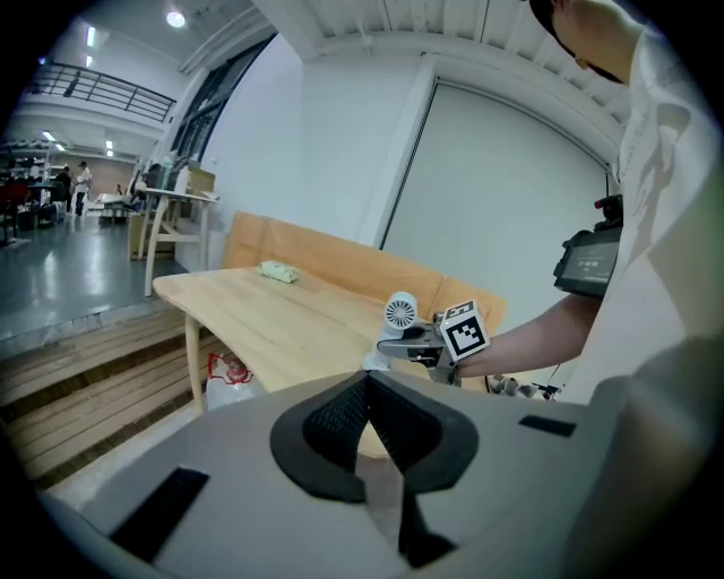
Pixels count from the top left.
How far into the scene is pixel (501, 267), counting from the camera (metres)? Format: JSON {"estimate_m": 0.986}
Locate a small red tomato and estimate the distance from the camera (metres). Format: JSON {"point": null, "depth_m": null}
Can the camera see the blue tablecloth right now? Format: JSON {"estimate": false}
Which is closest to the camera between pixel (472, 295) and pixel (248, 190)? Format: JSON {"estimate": "pixel (472, 295)"}
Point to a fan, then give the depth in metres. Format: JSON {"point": [401, 310], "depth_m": 0.297}
